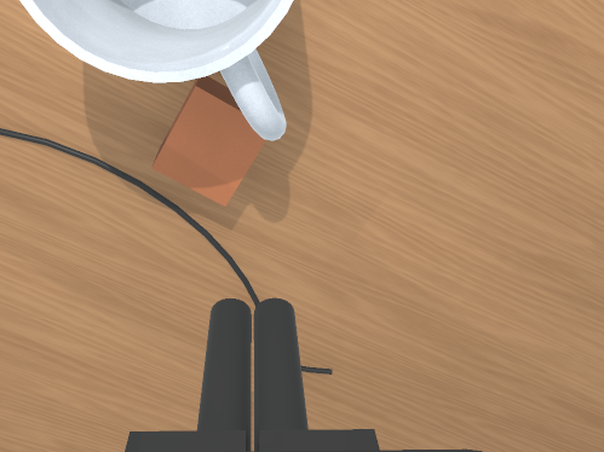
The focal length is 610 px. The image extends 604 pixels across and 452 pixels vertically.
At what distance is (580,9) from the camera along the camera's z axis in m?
0.268

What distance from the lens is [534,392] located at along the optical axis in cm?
36.0

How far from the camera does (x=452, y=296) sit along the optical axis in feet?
1.072

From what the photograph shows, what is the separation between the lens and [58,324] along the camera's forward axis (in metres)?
0.314

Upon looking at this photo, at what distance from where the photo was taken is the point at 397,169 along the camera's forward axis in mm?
293

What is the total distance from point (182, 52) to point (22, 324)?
189mm

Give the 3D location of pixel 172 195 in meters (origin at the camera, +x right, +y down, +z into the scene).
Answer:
(-0.062, -0.015, 0.289)

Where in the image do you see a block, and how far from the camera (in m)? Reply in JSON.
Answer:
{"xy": [208, 143], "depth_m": 0.250}

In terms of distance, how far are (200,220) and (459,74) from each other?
138 mm

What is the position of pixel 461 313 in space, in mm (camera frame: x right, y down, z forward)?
(85, 47, 332)

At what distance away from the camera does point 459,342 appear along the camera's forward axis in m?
0.340

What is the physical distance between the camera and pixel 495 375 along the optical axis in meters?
0.352

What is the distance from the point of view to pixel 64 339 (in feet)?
1.044
